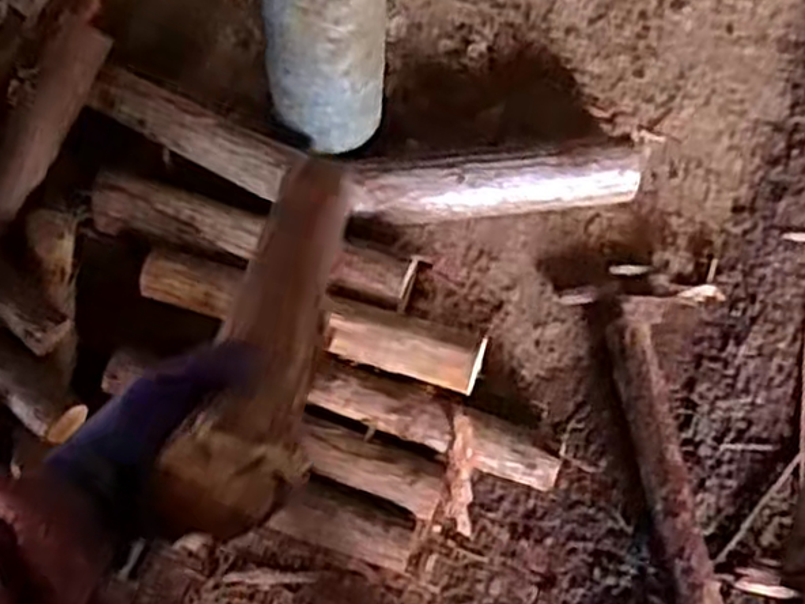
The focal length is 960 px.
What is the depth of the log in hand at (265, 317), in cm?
62.8
